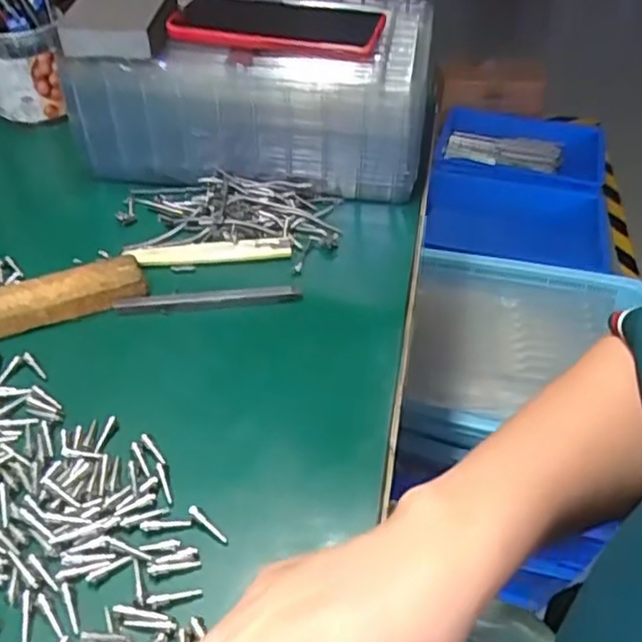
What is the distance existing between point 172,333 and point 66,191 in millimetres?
298

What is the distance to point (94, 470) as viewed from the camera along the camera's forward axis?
35.6 centimetres

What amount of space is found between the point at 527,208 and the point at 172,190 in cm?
118.1

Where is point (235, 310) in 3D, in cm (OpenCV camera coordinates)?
(-5.8, -0.7, 45.8)

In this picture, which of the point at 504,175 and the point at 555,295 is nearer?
the point at 555,295

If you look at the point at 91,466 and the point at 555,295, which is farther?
the point at 555,295

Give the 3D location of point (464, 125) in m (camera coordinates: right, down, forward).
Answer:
(0.354, -0.483, 1.702)

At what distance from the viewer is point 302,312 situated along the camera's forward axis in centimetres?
46.1

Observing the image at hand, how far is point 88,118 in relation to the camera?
1.719ft

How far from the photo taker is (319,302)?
466mm

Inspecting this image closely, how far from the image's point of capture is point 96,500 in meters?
0.343

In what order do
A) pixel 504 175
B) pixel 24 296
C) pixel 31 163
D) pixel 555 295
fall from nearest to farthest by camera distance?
pixel 24 296 → pixel 31 163 → pixel 555 295 → pixel 504 175

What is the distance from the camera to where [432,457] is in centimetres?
81.7

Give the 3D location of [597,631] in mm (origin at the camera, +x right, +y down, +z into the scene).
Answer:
(91, 102, 228)

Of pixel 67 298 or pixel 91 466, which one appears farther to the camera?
pixel 67 298

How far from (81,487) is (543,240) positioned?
1.372 meters

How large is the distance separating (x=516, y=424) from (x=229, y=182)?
0.303 meters

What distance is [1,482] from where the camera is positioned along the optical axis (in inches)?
13.76

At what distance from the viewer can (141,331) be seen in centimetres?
43.8

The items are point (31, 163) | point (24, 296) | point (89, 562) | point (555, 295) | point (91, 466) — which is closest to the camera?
point (89, 562)

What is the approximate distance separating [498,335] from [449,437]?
0.449 feet

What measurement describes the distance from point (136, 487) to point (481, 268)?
693 mm

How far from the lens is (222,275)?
485mm
